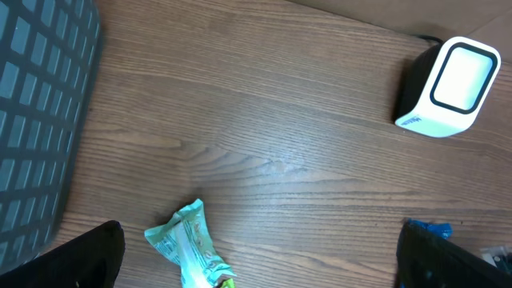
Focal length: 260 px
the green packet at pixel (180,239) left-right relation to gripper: Left
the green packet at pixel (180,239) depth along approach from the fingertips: 15.9 centimetres
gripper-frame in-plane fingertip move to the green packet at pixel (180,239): Left by 9.2 centimetres; down by 16.8 centimetres
